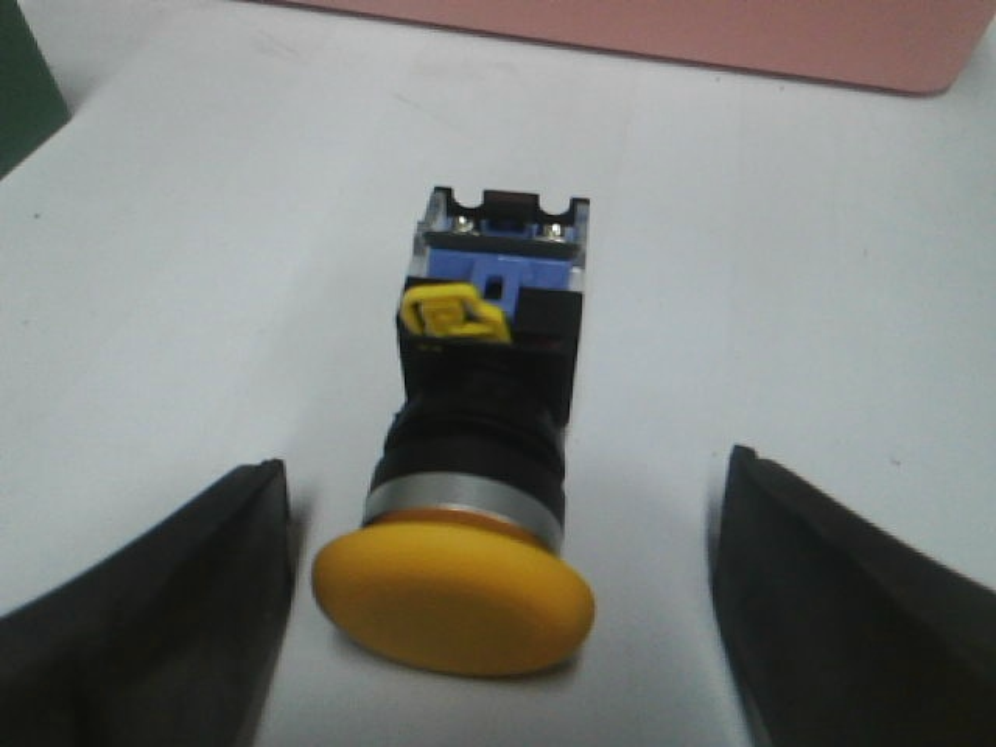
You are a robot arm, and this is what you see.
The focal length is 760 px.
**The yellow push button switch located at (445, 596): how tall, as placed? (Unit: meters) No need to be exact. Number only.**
0.04

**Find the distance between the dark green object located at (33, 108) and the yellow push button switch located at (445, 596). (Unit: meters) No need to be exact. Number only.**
0.18

